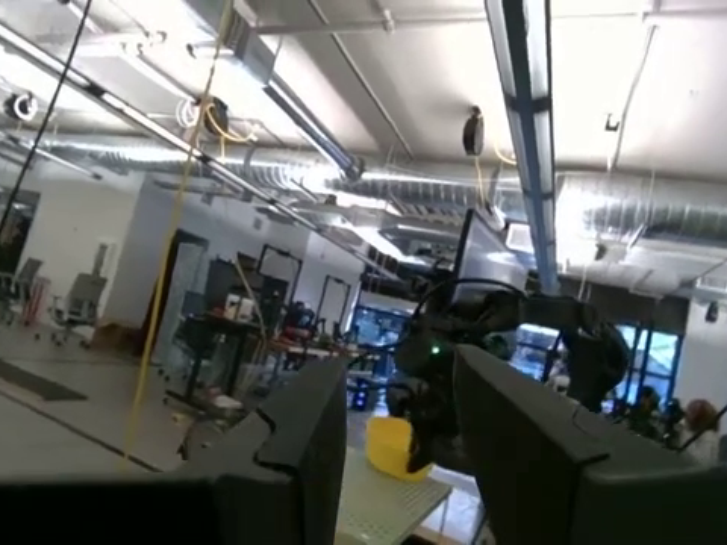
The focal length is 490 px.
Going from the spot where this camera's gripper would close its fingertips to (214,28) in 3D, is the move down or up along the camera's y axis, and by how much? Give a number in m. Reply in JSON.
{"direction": "up", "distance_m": 1.434}

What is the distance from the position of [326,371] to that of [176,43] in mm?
3687

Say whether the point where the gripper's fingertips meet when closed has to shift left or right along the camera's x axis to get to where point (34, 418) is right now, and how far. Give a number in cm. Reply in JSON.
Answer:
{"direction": "left", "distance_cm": 226.5}

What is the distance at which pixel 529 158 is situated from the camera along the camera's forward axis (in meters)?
2.596

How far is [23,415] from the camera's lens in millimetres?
3242

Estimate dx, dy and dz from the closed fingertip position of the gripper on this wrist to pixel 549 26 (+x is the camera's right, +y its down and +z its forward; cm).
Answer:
(66.3, -91.1, 168.0)

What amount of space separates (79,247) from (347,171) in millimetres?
3126

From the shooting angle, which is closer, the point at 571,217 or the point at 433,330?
the point at 433,330

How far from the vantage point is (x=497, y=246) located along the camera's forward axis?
139.6cm

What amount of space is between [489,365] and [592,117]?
363.7 centimetres

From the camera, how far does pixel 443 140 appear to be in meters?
3.949

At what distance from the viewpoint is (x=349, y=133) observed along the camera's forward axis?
425.0 centimetres

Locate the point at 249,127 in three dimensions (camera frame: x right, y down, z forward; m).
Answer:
(-1.088, -1.371, 4.633)

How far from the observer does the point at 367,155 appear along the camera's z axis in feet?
14.578

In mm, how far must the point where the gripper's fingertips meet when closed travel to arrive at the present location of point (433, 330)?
494

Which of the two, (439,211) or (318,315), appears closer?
(439,211)

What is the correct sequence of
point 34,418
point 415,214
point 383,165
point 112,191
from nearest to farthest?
point 34,418 → point 383,165 → point 415,214 → point 112,191

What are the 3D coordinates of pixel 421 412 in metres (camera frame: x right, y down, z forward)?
(0.073, 0.176, 0.617)

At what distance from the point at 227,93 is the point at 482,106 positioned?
2071 mm

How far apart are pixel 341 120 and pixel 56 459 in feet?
10.228

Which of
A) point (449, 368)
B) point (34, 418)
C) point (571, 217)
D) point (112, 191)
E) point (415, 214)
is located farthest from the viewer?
point (112, 191)

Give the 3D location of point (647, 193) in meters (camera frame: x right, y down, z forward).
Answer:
(2.056, -0.576, 3.591)

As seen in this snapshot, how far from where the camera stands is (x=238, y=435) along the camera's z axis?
67mm

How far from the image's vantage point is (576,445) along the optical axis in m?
0.063

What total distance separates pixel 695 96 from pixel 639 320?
2582 millimetres

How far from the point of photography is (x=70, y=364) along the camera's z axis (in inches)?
194.10

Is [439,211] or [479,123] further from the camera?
[439,211]
